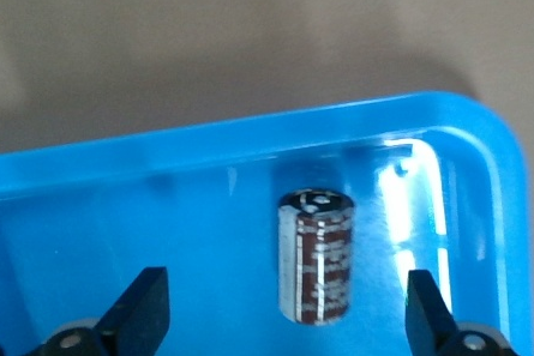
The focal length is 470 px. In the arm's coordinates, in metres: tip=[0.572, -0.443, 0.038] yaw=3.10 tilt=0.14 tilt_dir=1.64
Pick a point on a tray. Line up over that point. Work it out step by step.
Tray: at (41, 234)
Spot straight below the gripper: (288, 278)
Offset right in the image ≈ -0.108 m
Offset up in the image ≈ 0.007 m
Image right, in the arm's axes = (cos(yaw), sin(yaw)) = (cos(3.10), sin(3.10)) = (-0.999, 0.042)
Image up, in the arm's axes = (-sin(yaw), cos(yaw)) = (-0.042, -0.999)
Move = offset right × image right + offset up × image up = -0.108 × (-0.999, 0.042) + 0.007 × (-0.042, -0.999) = (0.108, -0.012) m
Target = tip + move = (0.572, -0.443) + (0.108, -0.012) = (0.680, -0.455) m
Distance to move = √(0.108² + (-0.012)²) = 0.109 m
Lined up to begin with (within 0.02 m)? 0.109 ≥ 0.02, so no
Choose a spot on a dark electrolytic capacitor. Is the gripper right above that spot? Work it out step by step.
Dark electrolytic capacitor: at (316, 216)
Spot straight below the gripper: (288, 278)
Offset right in the image ≈ 0.011 m
Offset up in the image ≈ 0.026 m
Image right, in the arm's axes = (cos(yaw), sin(yaw)) = (cos(3.10), sin(3.10)) = (-0.999, 0.042)
Image up, in the arm's axes = (-sin(yaw), cos(yaw)) = (-0.042, -0.999)
Move = offset right × image right + offset up × image up = 0.011 × (-0.999, 0.042) + 0.026 × (-0.042, -0.999) = (-0.012, -0.026) m
Target = tip + move = (0.572, -0.443) + (-0.012, -0.026) = (0.560, -0.469) m
Distance to move = √((-0.012)² + (-0.026)²) = 0.029 m
Lined up (within 0.02 m)? 0.029 ≥ 0.02, so no
